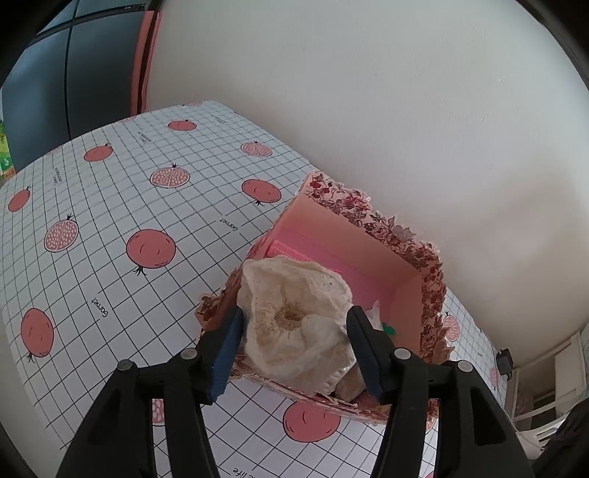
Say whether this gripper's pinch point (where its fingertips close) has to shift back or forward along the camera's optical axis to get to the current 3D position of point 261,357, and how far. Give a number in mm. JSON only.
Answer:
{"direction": "back", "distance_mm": 26}

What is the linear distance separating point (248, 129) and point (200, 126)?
0.127m

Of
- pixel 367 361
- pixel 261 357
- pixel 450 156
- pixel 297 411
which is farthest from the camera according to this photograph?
pixel 450 156

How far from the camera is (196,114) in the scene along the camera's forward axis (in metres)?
0.492

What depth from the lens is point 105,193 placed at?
0.266 metres

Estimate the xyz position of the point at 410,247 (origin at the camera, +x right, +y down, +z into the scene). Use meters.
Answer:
(0.169, -0.008, 0.296)

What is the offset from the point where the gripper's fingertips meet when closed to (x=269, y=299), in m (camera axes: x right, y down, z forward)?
(-0.013, -0.010, -0.011)

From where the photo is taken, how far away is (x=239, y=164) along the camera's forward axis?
16.45 inches

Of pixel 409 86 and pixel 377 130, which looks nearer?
pixel 409 86

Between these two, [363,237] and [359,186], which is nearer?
[363,237]

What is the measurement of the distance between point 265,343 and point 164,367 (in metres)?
0.053

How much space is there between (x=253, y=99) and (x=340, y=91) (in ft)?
0.943

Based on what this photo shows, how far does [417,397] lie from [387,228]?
0.888 feet

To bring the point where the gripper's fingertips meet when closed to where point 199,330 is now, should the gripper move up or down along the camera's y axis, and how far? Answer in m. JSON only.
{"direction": "down", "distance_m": 0.052}

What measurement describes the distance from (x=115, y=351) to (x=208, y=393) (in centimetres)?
20.5

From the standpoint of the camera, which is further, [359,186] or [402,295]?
[359,186]

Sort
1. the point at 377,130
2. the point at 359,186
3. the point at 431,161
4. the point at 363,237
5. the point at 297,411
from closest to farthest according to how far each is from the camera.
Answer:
the point at 297,411, the point at 363,237, the point at 431,161, the point at 377,130, the point at 359,186

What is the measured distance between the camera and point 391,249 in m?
0.313

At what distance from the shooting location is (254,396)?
0.207 m

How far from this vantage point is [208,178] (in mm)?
365

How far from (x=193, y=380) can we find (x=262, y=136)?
567 mm

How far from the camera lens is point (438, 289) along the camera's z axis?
25.1 cm

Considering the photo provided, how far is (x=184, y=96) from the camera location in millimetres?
744

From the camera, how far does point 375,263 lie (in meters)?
0.337

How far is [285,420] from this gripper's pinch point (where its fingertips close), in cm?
16.7

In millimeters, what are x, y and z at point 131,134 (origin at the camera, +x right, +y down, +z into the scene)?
(-370, -270, 364)

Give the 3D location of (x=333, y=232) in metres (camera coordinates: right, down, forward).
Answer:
(0.060, -0.030, 0.332)
